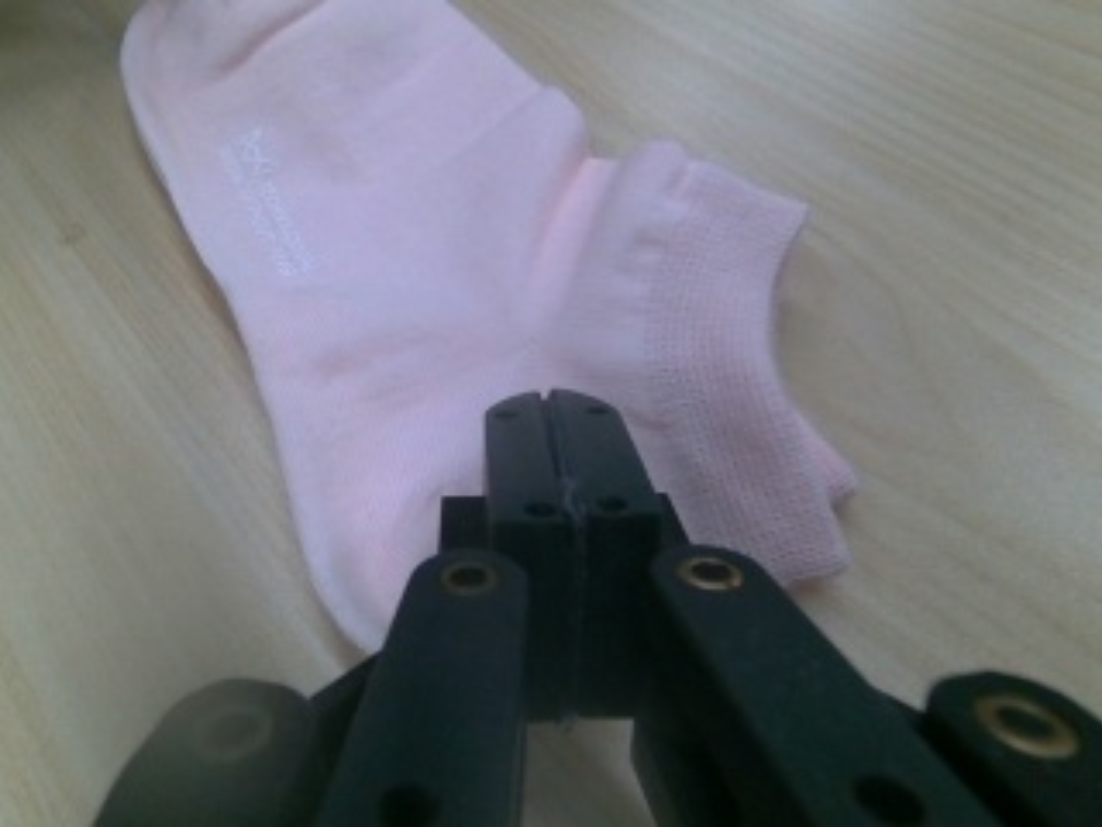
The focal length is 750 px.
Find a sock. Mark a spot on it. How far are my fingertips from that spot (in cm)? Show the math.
Where the fingertips would meet: pixel (540, 456), depth: about 11.2 cm
Sock: pixel (459, 267), depth: about 12.6 cm
Ahead = object depth - fingertip depth = 12.6 - 11.2 = 1.4 cm
Right of the fingertips: about -1.2 cm
Down from the fingertips: about -3.1 cm
Total distance = sqrt(ahead^2 + right^2 + down^2) = sqrt(1.4^2 + (-1.2)^2 + (-3.1)^2) = 3.6 cm
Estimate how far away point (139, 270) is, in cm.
14.8
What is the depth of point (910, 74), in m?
0.17
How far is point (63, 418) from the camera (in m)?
0.13
